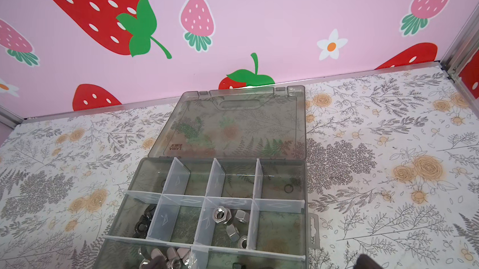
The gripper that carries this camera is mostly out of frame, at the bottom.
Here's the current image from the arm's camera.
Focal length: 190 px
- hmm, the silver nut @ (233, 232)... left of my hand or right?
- Left
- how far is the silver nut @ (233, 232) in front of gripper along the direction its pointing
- 146 millimeters
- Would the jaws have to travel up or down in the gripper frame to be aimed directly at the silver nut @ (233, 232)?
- Down
